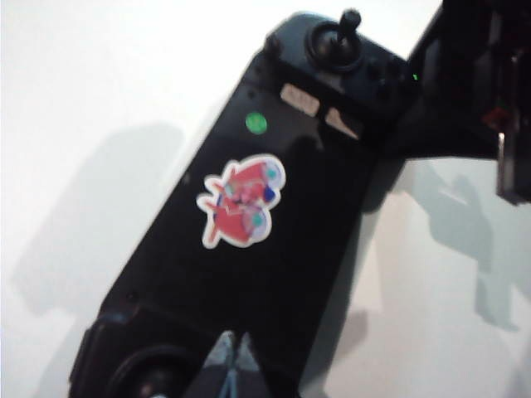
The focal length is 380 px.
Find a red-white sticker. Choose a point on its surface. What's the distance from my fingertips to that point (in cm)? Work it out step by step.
Where the fingertips would meet: pixel (235, 350), depth: about 9.5 cm
Red-white sticker: pixel (242, 196), depth: about 16.3 cm
Forward = object depth - fingertip depth = 16.3 - 9.5 = 6.8 cm
Right of the fingertips: about -0.4 cm
Down from the fingertips: about -3.9 cm
Total distance = sqrt(forward^2 + right^2 + down^2) = sqrt(6.8^2 + (-0.4)^2 + (-3.9)^2) = 7.8 cm
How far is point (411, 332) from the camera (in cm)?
19.5
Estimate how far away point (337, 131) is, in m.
0.187
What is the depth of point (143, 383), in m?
0.118
